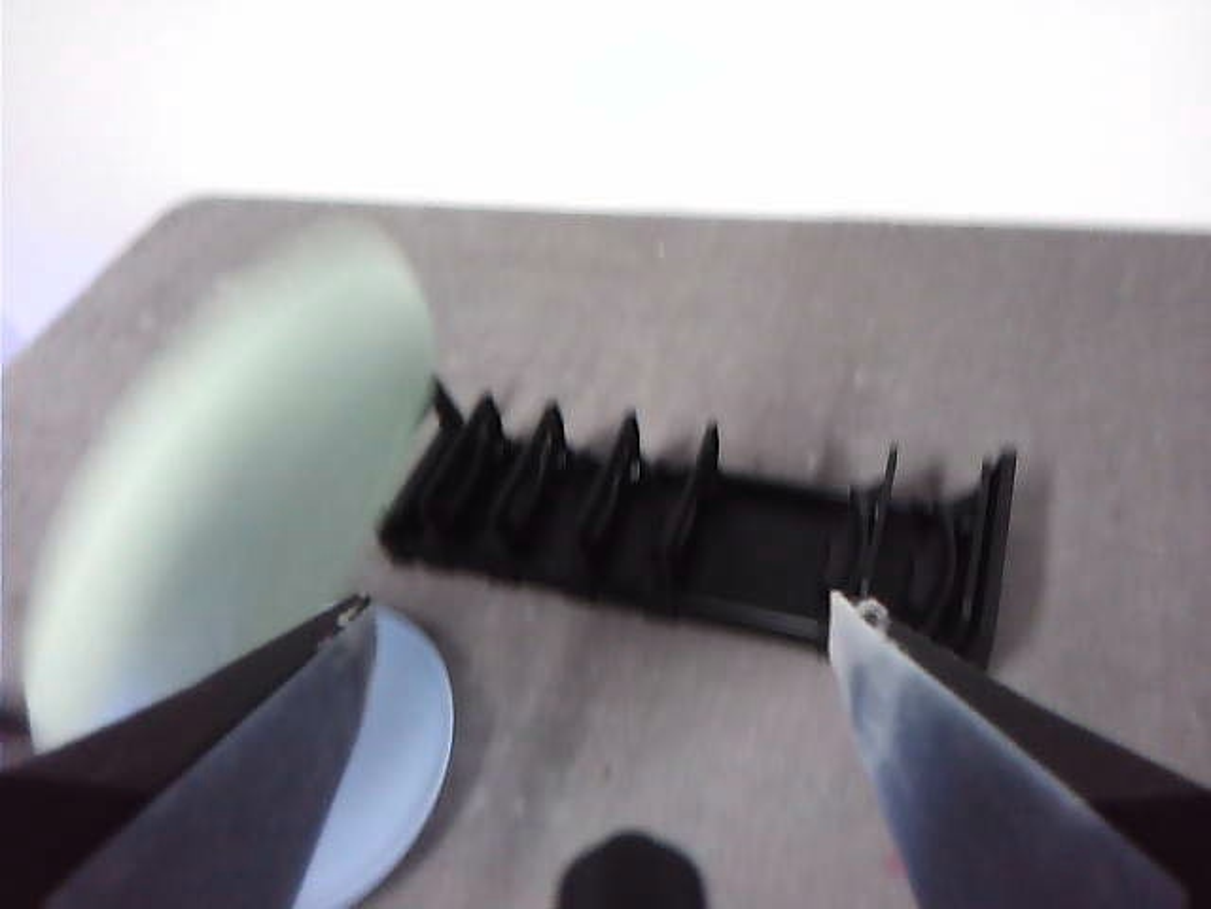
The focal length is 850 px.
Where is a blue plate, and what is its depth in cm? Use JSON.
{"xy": [398, 758], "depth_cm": 52.2}
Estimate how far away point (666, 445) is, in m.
0.635
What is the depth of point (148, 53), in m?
0.880
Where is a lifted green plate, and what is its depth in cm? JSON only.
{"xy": [228, 512], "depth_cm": 31.3}
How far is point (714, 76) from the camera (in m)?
0.687
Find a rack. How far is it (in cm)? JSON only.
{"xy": [701, 531], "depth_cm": 57.2}
